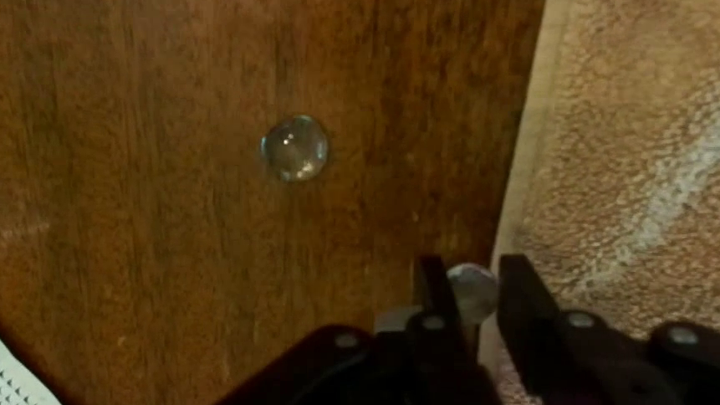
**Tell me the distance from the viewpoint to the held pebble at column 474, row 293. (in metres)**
approximately 0.175 metres

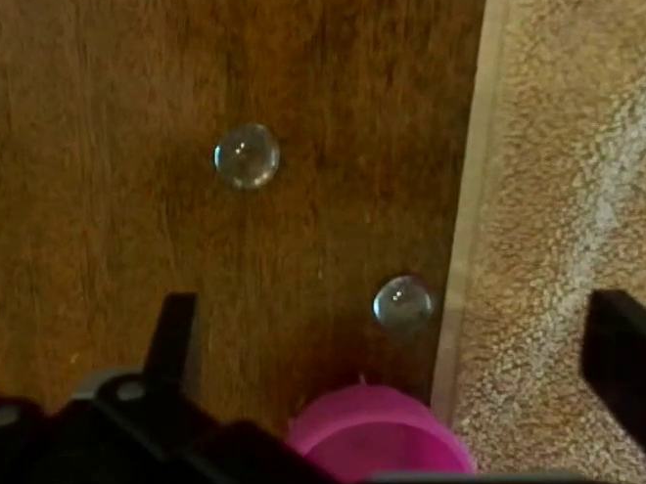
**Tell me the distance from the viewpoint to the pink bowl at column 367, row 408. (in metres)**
approximately 0.210 metres

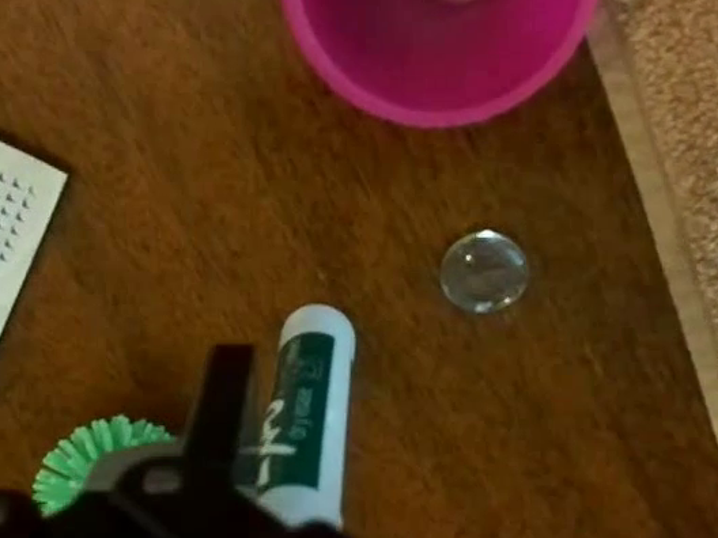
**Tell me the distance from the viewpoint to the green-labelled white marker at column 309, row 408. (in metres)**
approximately 0.196 metres

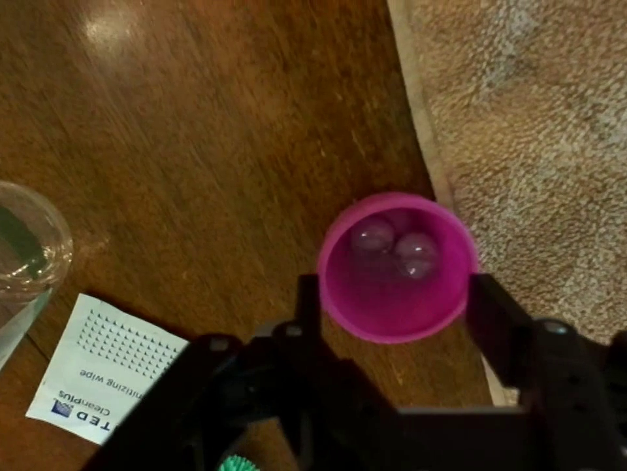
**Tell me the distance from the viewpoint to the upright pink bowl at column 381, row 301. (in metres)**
approximately 0.204 metres

